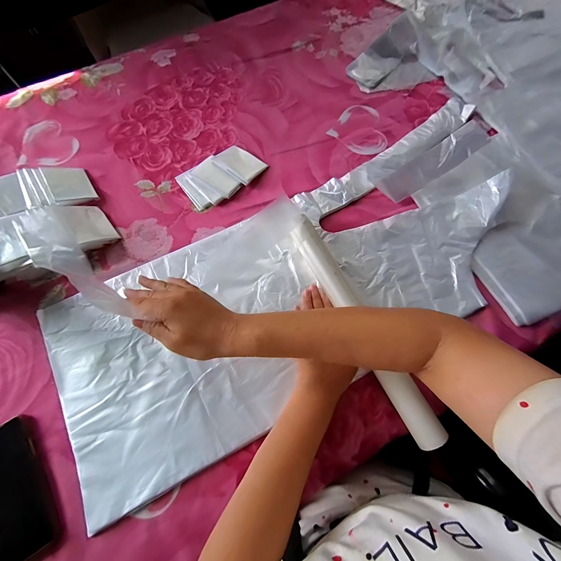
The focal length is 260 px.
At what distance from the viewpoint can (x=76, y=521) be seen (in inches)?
12.56

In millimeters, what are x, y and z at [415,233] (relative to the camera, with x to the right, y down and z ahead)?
(228, -80, 437)

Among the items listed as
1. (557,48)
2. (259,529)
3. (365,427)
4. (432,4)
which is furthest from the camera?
(432,4)

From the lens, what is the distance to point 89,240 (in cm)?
40.8

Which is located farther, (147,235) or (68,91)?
(68,91)

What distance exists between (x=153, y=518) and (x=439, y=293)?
497mm

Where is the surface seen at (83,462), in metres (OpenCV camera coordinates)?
(-0.258, 0.239, 0.339)

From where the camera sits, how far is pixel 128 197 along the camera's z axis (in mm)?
470

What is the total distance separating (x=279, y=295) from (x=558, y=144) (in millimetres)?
586

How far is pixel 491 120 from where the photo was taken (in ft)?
1.660

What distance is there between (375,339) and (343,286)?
0.143 m

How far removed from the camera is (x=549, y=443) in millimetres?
165

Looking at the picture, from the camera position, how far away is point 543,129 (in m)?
0.489

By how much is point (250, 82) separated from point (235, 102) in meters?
0.066

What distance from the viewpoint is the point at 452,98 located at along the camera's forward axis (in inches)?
20.97

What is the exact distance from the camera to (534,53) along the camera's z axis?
0.542 m

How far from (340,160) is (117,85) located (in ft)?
1.670

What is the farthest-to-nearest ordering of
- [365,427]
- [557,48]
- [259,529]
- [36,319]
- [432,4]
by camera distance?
1. [432,4]
2. [557,48]
3. [36,319]
4. [365,427]
5. [259,529]

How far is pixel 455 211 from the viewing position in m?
0.439

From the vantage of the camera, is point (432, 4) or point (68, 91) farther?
point (432, 4)

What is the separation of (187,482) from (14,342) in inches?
13.19

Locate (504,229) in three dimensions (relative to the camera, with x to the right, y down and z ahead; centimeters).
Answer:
(37.2, -8.5, 43.0)

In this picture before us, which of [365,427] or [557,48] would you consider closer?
[365,427]
